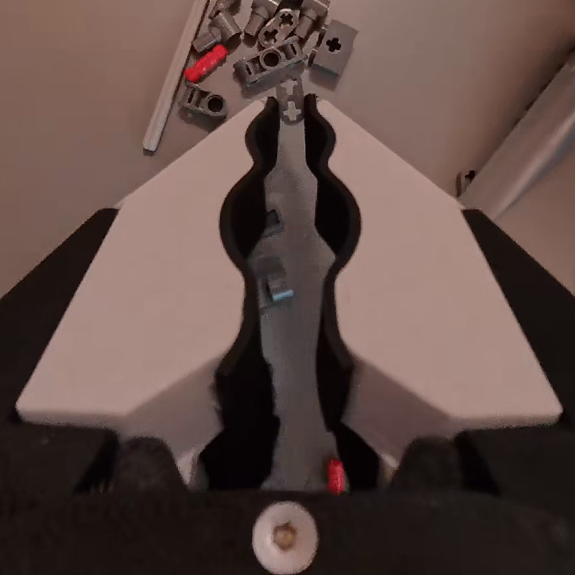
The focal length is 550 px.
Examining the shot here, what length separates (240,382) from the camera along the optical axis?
0.077 metres

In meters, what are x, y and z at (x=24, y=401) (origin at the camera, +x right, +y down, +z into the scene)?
(-0.031, 0.012, 0.070)

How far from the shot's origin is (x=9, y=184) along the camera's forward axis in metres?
0.171

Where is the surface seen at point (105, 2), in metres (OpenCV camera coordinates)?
(-0.059, -0.093, 0.164)

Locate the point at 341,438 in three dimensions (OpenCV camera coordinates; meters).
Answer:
(0.017, 0.044, 0.191)

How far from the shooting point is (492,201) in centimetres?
17.7

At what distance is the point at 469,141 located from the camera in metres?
0.181

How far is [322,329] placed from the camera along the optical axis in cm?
8.0

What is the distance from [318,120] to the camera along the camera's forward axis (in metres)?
0.116

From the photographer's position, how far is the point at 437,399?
70 millimetres

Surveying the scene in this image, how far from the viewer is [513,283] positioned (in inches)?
3.25

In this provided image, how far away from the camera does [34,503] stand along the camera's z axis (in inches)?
2.45
